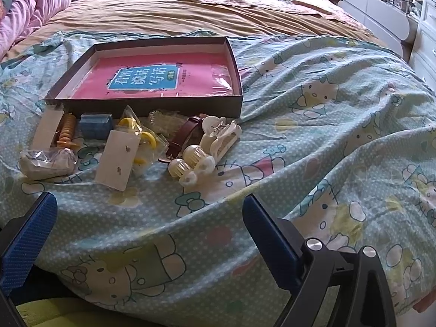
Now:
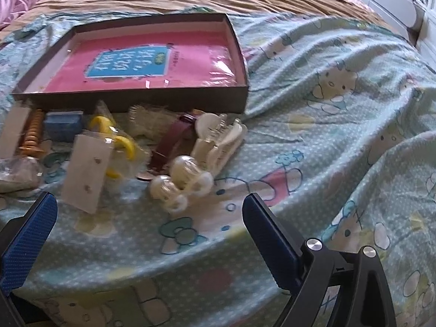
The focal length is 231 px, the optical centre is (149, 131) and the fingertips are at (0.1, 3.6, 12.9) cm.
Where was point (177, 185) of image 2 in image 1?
[189, 165]
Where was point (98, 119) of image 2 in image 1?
[126, 120]
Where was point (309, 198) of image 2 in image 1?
[289, 176]
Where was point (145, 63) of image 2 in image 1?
[158, 78]
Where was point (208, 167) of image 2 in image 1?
[211, 153]
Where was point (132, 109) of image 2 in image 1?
[151, 113]
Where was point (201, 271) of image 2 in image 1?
[208, 229]
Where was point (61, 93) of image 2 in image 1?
[88, 99]
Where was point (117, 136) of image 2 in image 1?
[142, 131]
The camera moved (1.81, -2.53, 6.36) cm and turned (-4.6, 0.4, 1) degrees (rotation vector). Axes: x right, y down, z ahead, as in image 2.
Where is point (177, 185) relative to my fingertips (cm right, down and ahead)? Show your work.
In image 1: (189, 165)
Lens distortion: small
Without the rotation = (189, 165) rotated by (4.6, -0.4, -1) degrees = (187, 146)
Shift in y = 146 - 185 = -39 px
Pixels from centre = 146 - 131 = 15 px
Depth = (focal length * move down - pixels from centre * move ahead) / shift = (231 * (-2.53) - 15 * 6.36) / (-39) = (-584.43 - 95.4) / (-39) = -679.83 / (-39) = 17.4 cm
Right of the camera = (x - centre x) * depth / focal length = (177 - 149) * 17.4 / 231 = 2.1 cm
Down from the camera = (y - centre y) * depth / focal length = (185 - 131) * 17.4 / 231 = 4.1 cm
Offset = (right, down, depth) - fingertips = (2.1, 4.1, 17.4) - (0.1, 3.6, 12.9) = (2.0, 0.5, 4.5) cm
Between the fingers? no
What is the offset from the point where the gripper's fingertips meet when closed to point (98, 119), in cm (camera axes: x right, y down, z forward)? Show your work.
In image 1: (126, 120)
Lens distortion: small
Without the rotation = (126, 120) rotated by (4.6, -0.4, -1) degrees = (124, 102)
Shift in x = 124 - 98 = 26 px
Pixels from centre = 124 - 149 = -25 px
Depth = (focal length * move right - pixels from centre * move ahead) / shift = (231 * 1.81 - (-25) * 6.36) / 26 = (418.11 - (-159)) / 26 = 577.11 / 26 = 22.2 cm
Right of the camera = (x - centre x) * depth / focal length = (98 - 149) * 22.2 / 231 = -4.9 cm
Down from the camera = (y - centre y) * depth / focal length = (119 - 131) * 22.2 / 231 = -1.2 cm
Offset = (right, down, depth) - fingertips = (-4.9, -1.2, 22.2) - (0.1, 3.6, 12.9) = (-5.0, -4.8, 9.3) cm
Between the fingers? no
